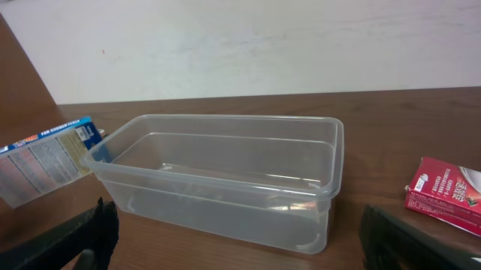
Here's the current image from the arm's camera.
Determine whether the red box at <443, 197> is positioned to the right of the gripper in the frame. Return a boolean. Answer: true
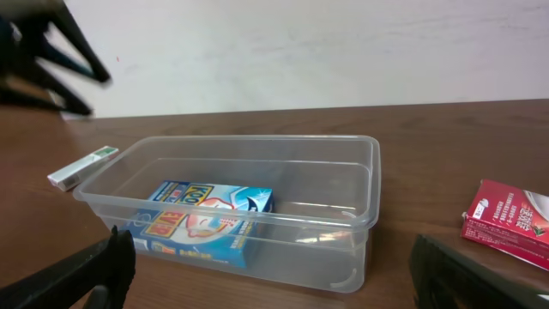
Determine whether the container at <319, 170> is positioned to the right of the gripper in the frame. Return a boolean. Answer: true
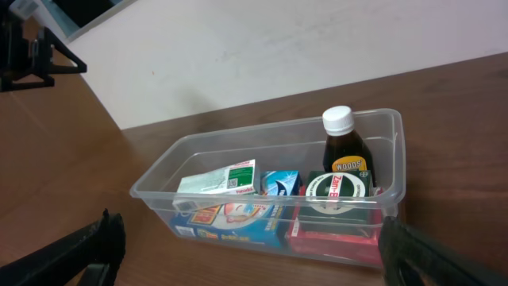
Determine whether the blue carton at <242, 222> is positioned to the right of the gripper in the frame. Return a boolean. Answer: false
